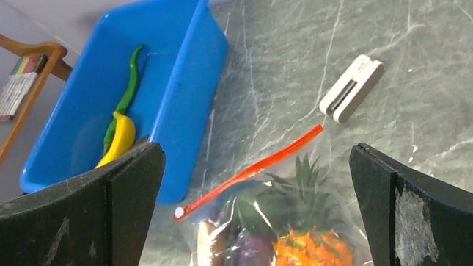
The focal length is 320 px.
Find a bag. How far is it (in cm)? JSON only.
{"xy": [272, 234], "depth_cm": 33.4}
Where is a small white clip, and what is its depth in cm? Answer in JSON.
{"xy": [352, 87], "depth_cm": 45.3}
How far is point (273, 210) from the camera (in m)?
0.341
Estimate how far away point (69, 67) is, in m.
0.705
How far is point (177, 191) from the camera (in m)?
0.496
